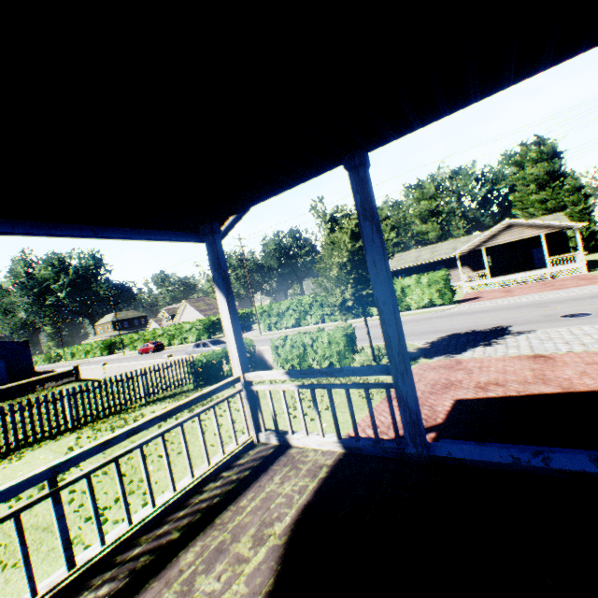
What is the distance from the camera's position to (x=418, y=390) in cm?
826

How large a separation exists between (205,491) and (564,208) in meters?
84.5

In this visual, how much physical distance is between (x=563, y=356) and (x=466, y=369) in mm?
2841

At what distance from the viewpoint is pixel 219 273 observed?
4.64 meters

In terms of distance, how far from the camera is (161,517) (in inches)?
131

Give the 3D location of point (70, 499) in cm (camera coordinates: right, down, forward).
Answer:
(-384, 336, 502)

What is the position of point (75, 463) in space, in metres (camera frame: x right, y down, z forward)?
(-2.10, 1.54, 2.80)

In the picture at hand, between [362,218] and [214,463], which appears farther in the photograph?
[214,463]

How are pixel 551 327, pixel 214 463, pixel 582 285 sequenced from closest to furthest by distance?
1. pixel 214 463
2. pixel 551 327
3. pixel 582 285

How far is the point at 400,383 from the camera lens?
3322 millimetres

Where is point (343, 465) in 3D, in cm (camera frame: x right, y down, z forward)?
(53, 199, 356)

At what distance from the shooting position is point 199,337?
4397 cm

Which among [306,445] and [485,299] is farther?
[485,299]

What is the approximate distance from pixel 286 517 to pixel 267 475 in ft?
2.72

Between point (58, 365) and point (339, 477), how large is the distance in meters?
81.2

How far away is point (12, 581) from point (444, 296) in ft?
89.5

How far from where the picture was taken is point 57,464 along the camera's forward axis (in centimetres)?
269

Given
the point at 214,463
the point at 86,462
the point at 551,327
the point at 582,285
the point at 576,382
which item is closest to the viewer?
the point at 214,463

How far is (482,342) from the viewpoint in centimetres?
1247

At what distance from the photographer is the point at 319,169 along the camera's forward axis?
3531 millimetres

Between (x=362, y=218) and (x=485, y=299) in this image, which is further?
(x=485, y=299)

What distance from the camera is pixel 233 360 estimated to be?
185 inches

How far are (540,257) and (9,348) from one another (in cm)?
5553
